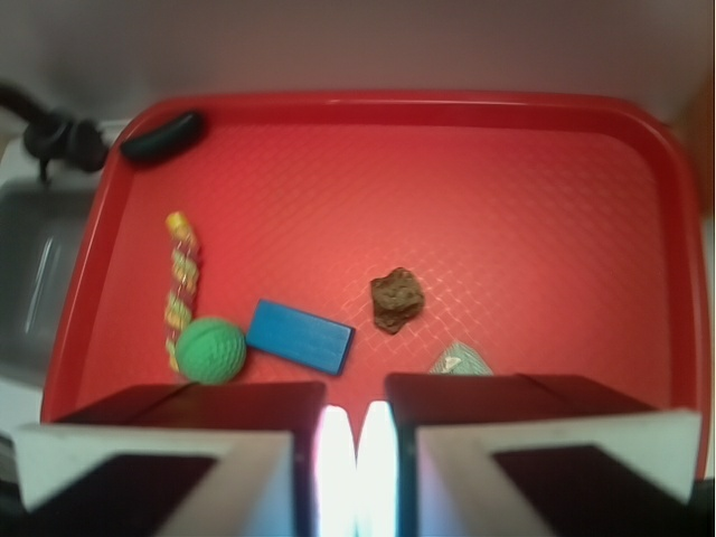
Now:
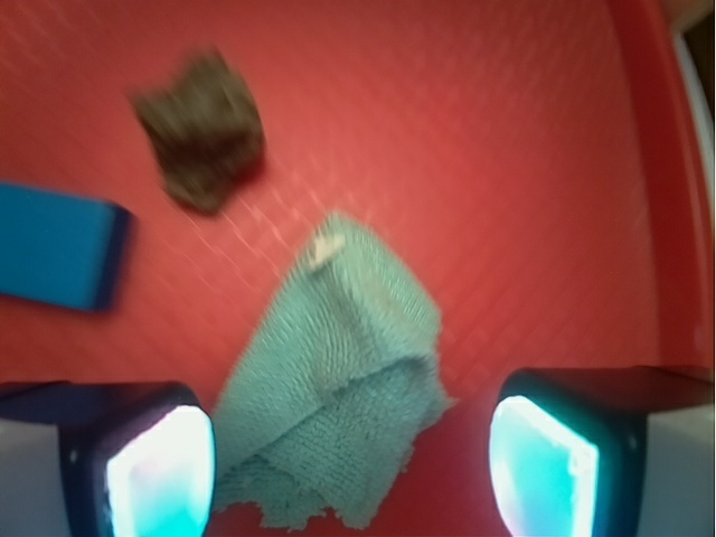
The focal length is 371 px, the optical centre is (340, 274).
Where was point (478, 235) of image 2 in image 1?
[542, 359]
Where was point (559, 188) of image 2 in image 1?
[602, 333]
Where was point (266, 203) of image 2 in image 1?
[422, 331]
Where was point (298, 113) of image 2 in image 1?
[441, 282]
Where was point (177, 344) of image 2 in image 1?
[370, 396]
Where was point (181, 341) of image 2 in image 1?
[373, 395]
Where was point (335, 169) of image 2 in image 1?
[459, 314]
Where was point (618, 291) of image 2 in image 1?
[639, 404]
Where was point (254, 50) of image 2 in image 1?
[421, 246]
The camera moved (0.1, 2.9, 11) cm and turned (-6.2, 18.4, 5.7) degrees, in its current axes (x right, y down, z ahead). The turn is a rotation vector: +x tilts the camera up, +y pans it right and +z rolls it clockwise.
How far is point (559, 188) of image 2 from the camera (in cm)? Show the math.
In image 1: (602, 333)
Lens distortion: too large to triangulate
Estimated depth ≈ 12.7 cm
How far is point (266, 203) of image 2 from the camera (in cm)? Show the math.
In image 1: (422, 331)
Lens distortion: small
Corrected for the turn = (422, 331) rotated by (6.2, -18.4, -5.7) degrees = (304, 287)
Parallax in y = 287 - 203 = 84 px
Pixels from centre = 287 - 274 = 13 px
Depth = (focal length · move down - pixels from centre · move ahead) / parallax = (371 · 2.9 - 13 · 11) / 84 = (1075.9 - 143) / 84 = 932.9 / 84 = 11.1 cm
